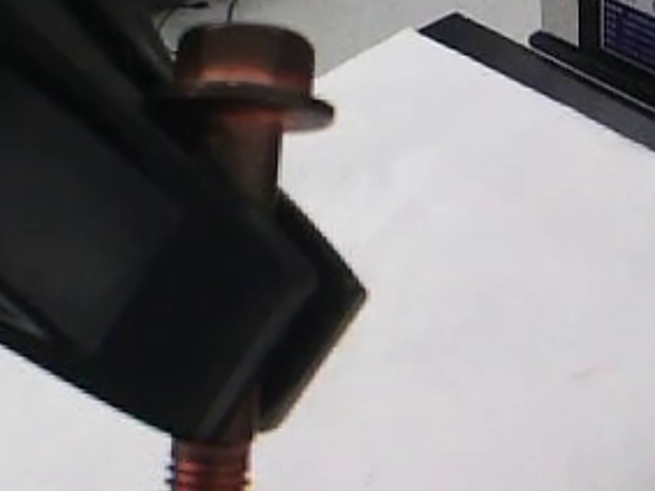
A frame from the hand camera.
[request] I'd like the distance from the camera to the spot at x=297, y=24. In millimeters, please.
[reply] Approx. 2400 mm
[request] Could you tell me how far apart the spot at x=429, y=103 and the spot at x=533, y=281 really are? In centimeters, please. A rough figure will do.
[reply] Approx. 17 cm
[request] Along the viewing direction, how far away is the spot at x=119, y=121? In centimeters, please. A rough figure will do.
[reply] Approx. 11 cm
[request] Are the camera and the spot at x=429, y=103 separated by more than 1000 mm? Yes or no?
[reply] No
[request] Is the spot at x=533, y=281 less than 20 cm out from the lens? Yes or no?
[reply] No
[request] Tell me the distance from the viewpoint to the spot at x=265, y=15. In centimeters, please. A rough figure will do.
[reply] Approx. 246 cm
